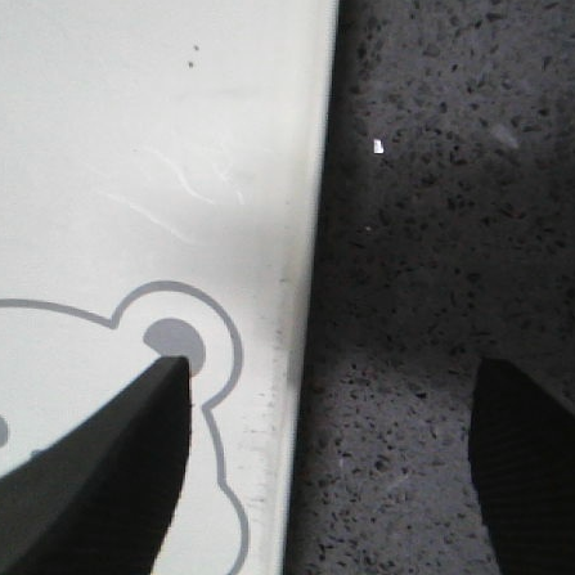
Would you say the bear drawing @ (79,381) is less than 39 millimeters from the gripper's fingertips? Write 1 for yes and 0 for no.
0

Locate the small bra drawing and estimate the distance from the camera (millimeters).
I can't spot any small bra drawing.

